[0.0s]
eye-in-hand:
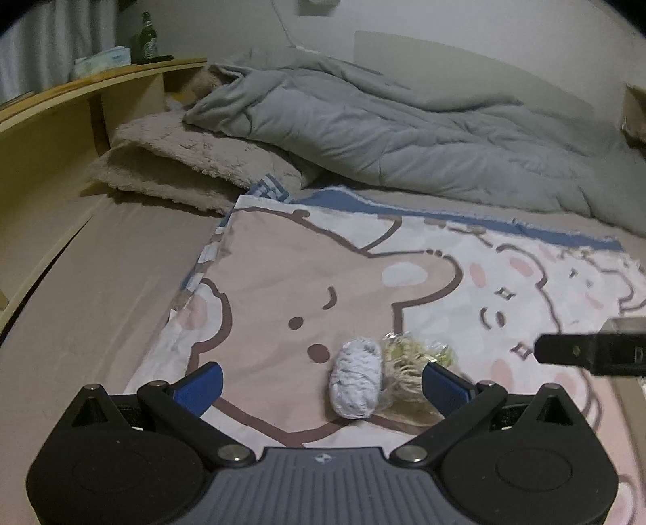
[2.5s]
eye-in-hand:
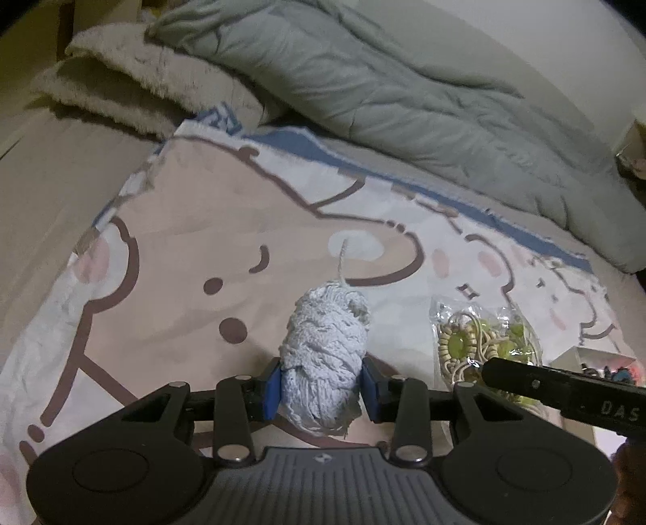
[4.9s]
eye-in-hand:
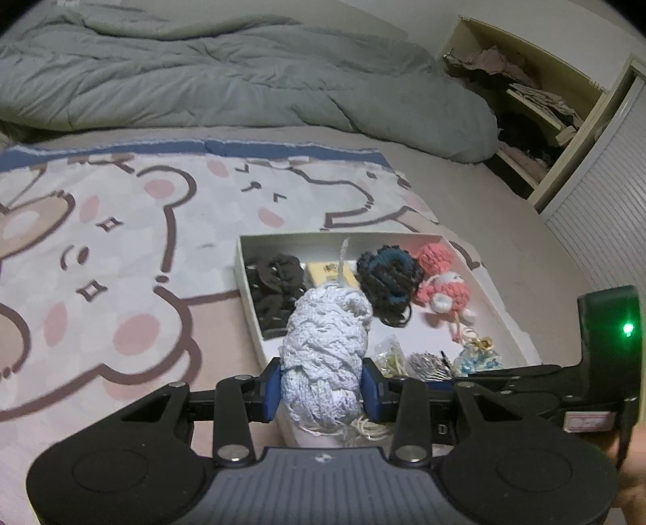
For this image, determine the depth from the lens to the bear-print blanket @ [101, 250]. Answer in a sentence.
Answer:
I'd say 27.7 cm.
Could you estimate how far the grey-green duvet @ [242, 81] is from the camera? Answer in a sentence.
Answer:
That's 55.2 cm.
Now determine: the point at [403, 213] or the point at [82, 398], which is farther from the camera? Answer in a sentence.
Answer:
It would be the point at [403, 213].
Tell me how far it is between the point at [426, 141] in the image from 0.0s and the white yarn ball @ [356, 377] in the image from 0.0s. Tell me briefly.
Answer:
Around 60.8 cm, point to point.
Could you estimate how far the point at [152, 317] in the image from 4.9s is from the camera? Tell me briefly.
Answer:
Approximately 26.3 cm.
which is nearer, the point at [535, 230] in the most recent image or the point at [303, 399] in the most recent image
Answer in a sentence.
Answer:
The closer one is the point at [303, 399] in the most recent image.
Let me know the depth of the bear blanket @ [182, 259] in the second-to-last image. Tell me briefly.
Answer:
Looks like 26.6 cm.
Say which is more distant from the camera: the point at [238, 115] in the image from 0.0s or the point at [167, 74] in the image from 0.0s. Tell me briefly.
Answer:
The point at [167, 74] in the image from 0.0s.
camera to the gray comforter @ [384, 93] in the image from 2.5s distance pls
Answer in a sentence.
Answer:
The camera is 49.1 cm from the gray comforter @ [384, 93] in the image from 2.5s.
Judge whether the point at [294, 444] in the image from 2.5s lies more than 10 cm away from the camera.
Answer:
Yes.
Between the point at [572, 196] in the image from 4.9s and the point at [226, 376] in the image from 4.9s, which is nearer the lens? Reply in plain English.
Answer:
The point at [226, 376] in the image from 4.9s, by the look of it.
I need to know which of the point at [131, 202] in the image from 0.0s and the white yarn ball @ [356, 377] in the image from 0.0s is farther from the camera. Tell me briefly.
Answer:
Farther: the point at [131, 202] in the image from 0.0s
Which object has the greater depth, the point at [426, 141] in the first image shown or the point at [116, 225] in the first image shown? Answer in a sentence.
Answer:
The point at [426, 141] in the first image shown is the more distant one.
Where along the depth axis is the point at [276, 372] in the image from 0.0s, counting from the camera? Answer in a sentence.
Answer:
It's 29.4 cm away.
